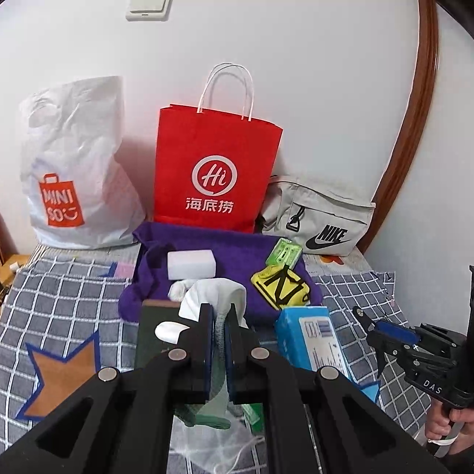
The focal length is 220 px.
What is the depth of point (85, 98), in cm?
21.3
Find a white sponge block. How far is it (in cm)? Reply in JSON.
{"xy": [186, 264], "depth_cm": 37.1}
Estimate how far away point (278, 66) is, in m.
0.362
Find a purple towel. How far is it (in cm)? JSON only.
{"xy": [240, 254], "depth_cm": 49.2}
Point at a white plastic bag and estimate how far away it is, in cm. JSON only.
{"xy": [84, 203], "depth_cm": 31.4}
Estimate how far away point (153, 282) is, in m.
0.367
